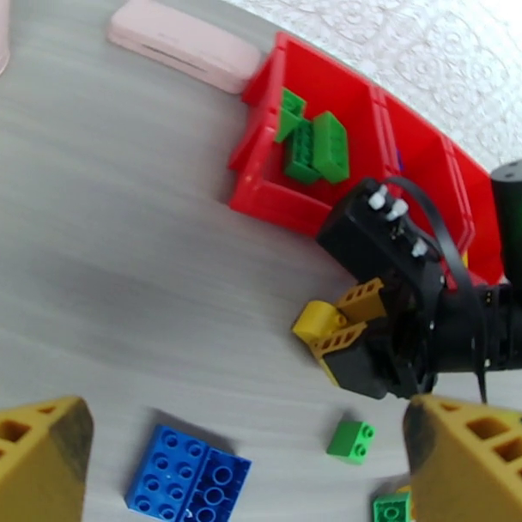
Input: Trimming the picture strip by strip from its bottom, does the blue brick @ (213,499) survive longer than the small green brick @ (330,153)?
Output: no
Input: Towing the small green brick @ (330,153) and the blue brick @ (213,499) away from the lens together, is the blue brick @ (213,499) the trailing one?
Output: yes
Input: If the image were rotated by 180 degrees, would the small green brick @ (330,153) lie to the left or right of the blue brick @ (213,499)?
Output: left
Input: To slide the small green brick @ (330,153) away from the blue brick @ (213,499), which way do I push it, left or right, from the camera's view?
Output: right
